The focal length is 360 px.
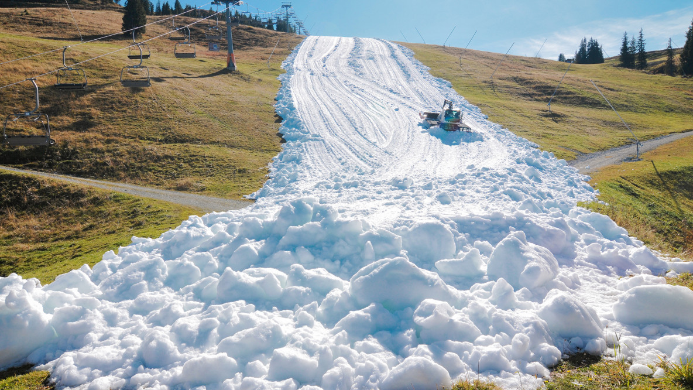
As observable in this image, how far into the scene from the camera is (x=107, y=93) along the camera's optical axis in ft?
82.8

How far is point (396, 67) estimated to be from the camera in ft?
139

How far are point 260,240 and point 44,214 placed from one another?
1282cm

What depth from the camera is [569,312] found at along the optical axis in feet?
21.8

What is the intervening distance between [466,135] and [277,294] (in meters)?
19.2

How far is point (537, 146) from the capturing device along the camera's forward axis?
22.1m

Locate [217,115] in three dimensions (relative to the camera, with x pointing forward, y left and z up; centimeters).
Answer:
(2605, 923, 571)

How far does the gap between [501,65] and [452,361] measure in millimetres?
52771

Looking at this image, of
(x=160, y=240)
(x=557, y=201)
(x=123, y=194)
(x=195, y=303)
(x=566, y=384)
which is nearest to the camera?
(x=566, y=384)

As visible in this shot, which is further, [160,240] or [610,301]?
[160,240]

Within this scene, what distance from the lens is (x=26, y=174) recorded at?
18.0 meters

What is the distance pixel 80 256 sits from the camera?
488 inches

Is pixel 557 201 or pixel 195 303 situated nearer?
pixel 195 303

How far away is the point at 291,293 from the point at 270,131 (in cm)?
1863

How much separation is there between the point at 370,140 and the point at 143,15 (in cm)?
4707

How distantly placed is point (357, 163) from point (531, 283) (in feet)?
40.7

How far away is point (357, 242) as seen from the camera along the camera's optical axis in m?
9.63

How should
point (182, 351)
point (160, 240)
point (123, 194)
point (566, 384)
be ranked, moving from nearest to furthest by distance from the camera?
1. point (566, 384)
2. point (182, 351)
3. point (160, 240)
4. point (123, 194)

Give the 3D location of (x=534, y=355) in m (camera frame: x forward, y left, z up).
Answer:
(6.23, -3.22, -2.74)

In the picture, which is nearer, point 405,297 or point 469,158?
point 405,297

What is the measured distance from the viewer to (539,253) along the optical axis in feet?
29.2

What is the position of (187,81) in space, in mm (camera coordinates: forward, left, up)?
(30344, 13290, 9437)

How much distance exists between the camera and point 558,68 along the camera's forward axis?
56125 millimetres
